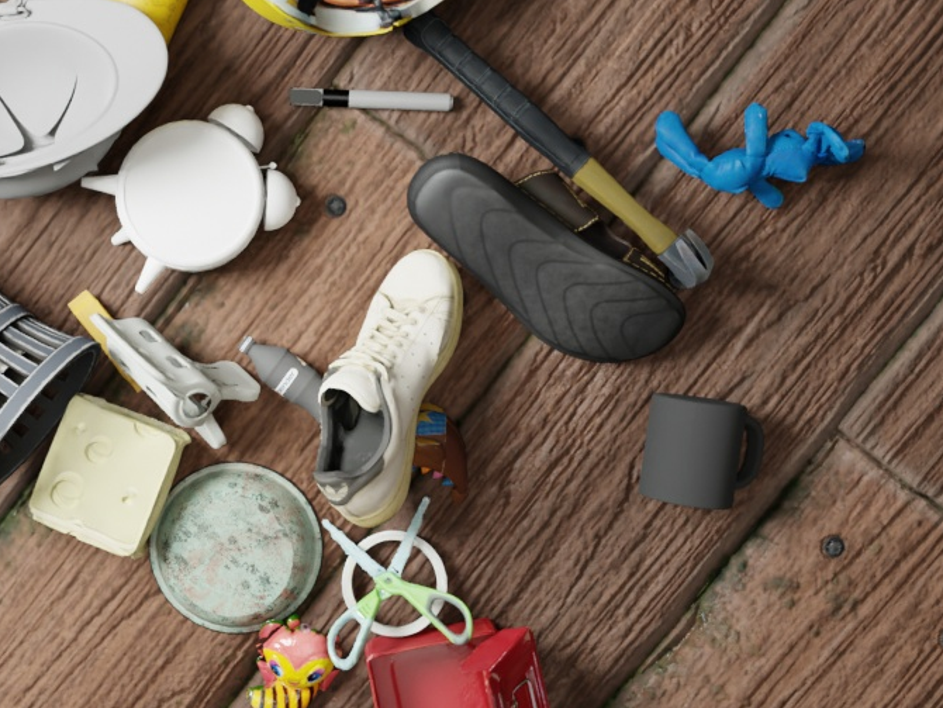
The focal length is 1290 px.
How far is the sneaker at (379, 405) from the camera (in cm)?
106.9
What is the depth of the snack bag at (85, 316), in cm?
114.4
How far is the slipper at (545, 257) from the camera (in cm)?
109.9
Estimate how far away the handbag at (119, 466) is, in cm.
112.1
